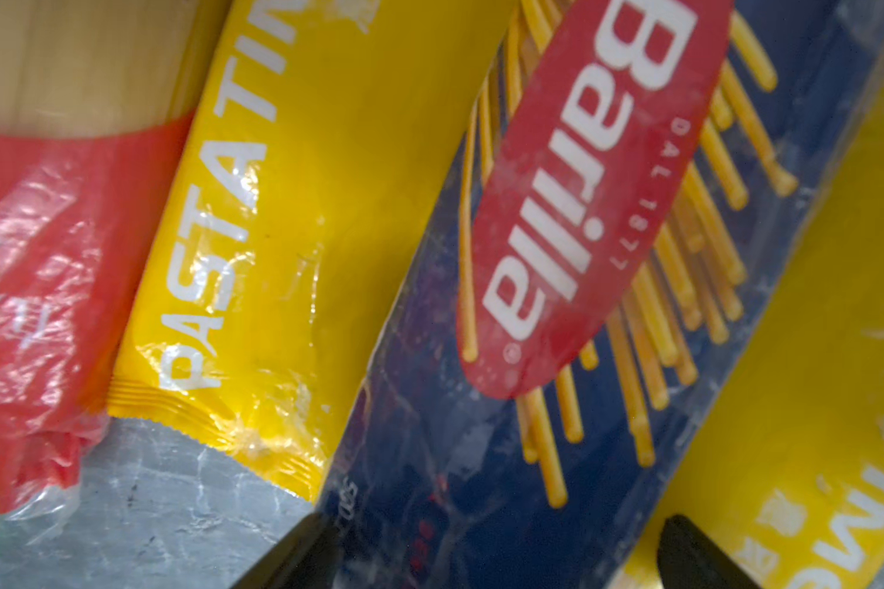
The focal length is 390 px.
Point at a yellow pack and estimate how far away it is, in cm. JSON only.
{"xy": [356, 48], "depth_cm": 8.7}
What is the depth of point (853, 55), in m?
0.07
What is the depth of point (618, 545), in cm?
7.4
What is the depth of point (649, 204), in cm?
6.7
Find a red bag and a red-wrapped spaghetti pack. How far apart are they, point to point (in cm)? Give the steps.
Red bag: pixel (60, 202), depth ≈ 9.2 cm
Red-wrapped spaghetti pack: pixel (87, 36), depth ≈ 8.8 cm
Offset across the image ≈ 3.5 cm
Depth offset = 9.2 - 8.8 = 0.4 cm
Straight-line distance = sqrt(offset across the image^2 + depth offset^2) = sqrt(3.5^2 + 0.4^2) = 3.5 cm
